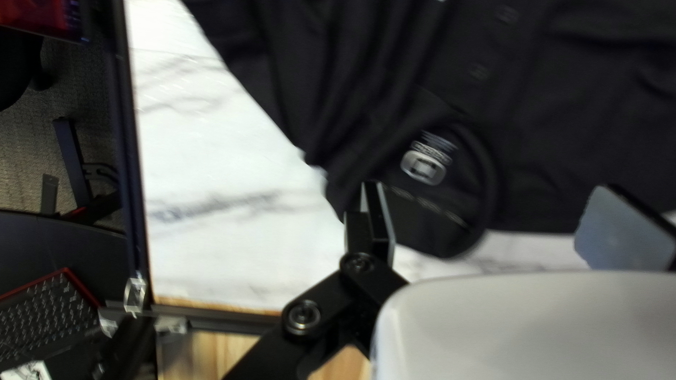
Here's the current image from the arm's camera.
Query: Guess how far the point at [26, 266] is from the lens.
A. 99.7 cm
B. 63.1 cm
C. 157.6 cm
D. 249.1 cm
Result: B. 63.1 cm
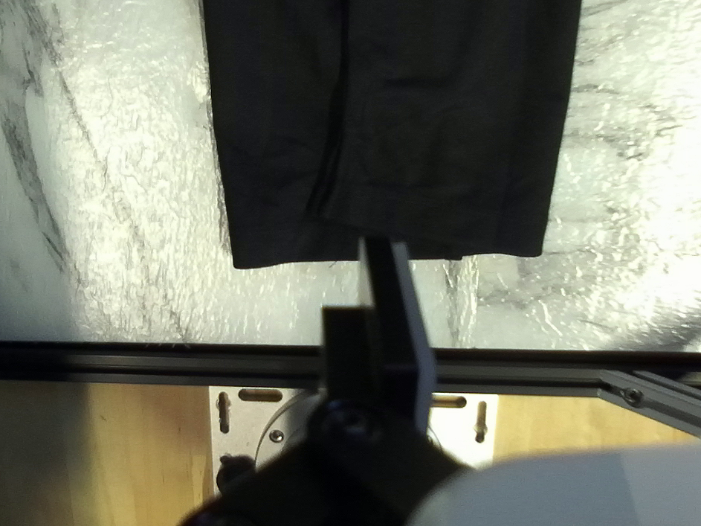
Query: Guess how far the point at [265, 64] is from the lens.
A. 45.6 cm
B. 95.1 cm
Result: A. 45.6 cm
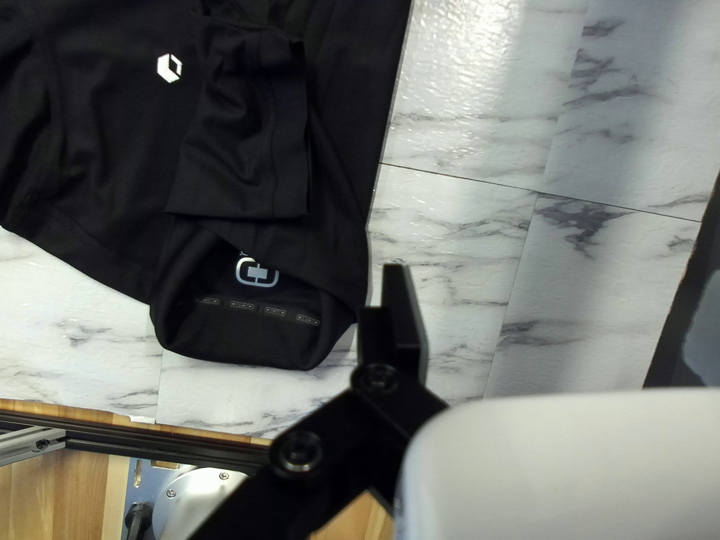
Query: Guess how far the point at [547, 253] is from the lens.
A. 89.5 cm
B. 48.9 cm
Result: B. 48.9 cm
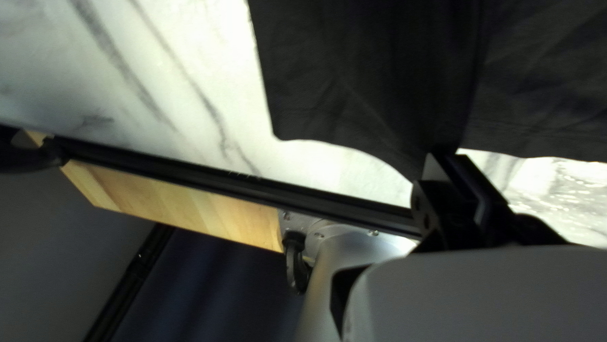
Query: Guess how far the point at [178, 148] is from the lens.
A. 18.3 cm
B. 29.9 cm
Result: B. 29.9 cm
